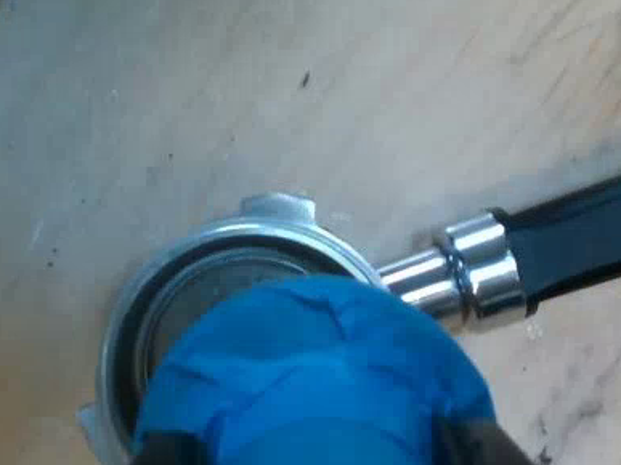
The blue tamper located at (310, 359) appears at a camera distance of 0.123 meters.
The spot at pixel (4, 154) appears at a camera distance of 0.221 meters.
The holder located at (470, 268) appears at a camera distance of 0.206 meters.
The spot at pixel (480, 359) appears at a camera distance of 0.228 meters.
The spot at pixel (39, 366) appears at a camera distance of 0.215 meters.
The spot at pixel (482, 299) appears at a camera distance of 0.206 meters.
